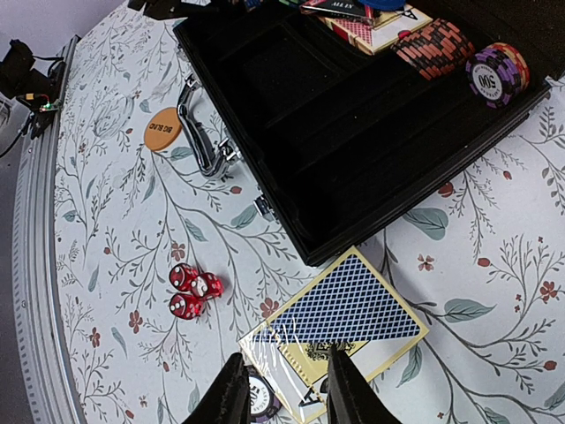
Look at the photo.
[INFO] spatial distance the spot at [504, 108] to the blue-backed card deck near [349, 309]: 162 millimetres.
[INFO] the dark chip near [260, 405] range from camera: 163 millimetres.
[INFO] viewer distance to the orange disc near [163, 128]: 270 millimetres.
[INFO] the orange disc near [163, 128] distance from the dark chip near [260, 405]: 251 millimetres.
[INFO] sensor-to-spot at [37, 136] distance: 402 millimetres.
[INFO] range offset the spot at [70, 314] behind the spot at [504, 108]: 99 millimetres.
